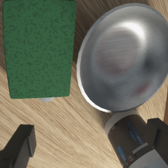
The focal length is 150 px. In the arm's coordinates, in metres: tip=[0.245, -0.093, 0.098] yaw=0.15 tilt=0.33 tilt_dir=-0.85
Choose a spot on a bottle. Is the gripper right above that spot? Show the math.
Bottle: at (131, 141)
Spot straight below the gripper: (72, 87)
Offset right in the image ~ 0.067 m
Offset up in the image ~ -0.060 m
Image right, in the arm's axes = (cos(yaw), sin(yaw)) = (cos(0.15), sin(0.15)) = (0.989, 0.149)
Image up, in the arm's axes = (-sin(yaw), cos(yaw)) = (-0.149, 0.989)
Move = offset right * image right + offset up * image up = 0.067 * (0.989, 0.149) + (-0.060) * (-0.149, 0.989) = (0.075, -0.049) m
New position = tip + move = (0.245, -0.093) + (0.075, -0.049) = (0.320, -0.142) m
Length of the move = sqrt(0.075**2 + (-0.049)**2) = 0.090 m
Lined up (within 0.02 m)? 0.090 >= 0.02, so no
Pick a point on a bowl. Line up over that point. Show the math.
Bowl: at (125, 58)
Spot straight below the gripper: (72, 87)
Offset right in the image ~ 0.066 m
Offset up in the image ~ 0.035 m
Image right, in the arm's axes = (cos(yaw), sin(yaw)) = (cos(0.15), sin(0.15)) = (0.989, 0.149)
Image up, in the arm's axes = (-sin(yaw), cos(yaw)) = (-0.149, 0.989)
Move = offset right * image right + offset up * image up = 0.066 * (0.989, 0.149) + 0.035 * (-0.149, 0.989) = (0.060, 0.044) m
New position = tip + move = (0.245, -0.093) + (0.060, 0.044) = (0.305, -0.049) m
Length of the move = sqrt(0.060**2 + 0.044**2) = 0.074 m
Lined up before the move (within 0.02 m)? 0.074 >= 0.02, so no
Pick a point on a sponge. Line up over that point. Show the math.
Sponge: at (39, 47)
Spot straight below the gripper: (72, 87)
Offset right in the image ~ -0.036 m
Offset up in the image ~ 0.062 m
Image right, in the arm's axes = (cos(yaw), sin(yaw)) = (cos(0.15), sin(0.15)) = (0.989, 0.149)
Image up, in the arm's axes = (-sin(yaw), cos(yaw)) = (-0.149, 0.989)
Move = offset right * image right + offset up * image up = -0.036 * (0.989, 0.149) + 0.062 * (-0.149, 0.989) = (-0.045, 0.056) m
New position = tip + move = (0.245, -0.093) + (-0.045, 0.056) = (0.200, -0.037) m
Length of the move = sqrt((-0.045)**2 + 0.056**2) = 0.072 m
Lined up before the move (within 0.02 m)? 0.072 >= 0.02, so no
